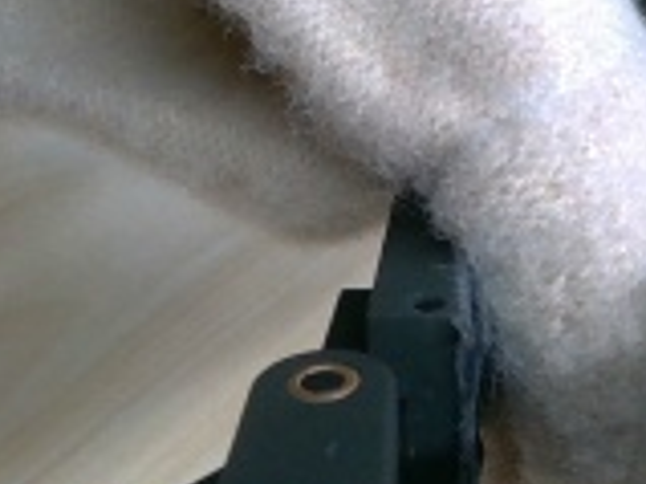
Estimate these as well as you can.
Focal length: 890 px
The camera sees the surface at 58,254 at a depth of 23cm.
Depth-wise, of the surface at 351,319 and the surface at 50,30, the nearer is the surface at 351,319.
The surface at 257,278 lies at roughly 25cm from the camera.
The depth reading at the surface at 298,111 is 11cm.
